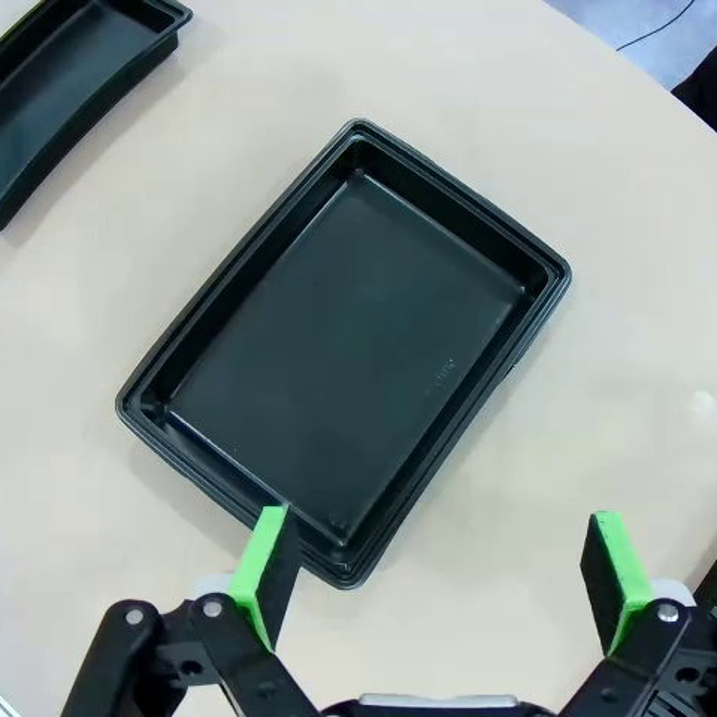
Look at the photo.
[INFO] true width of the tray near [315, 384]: 13.5 centimeters
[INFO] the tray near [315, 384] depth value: 25.8 centimeters
